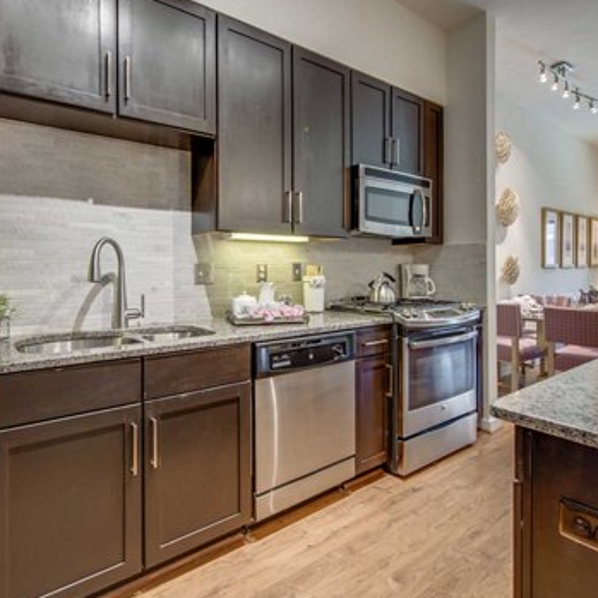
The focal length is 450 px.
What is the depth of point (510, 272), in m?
4.977
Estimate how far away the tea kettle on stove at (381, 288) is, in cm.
310.2
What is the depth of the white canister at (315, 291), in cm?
280.9
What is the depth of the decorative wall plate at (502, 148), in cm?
485.0
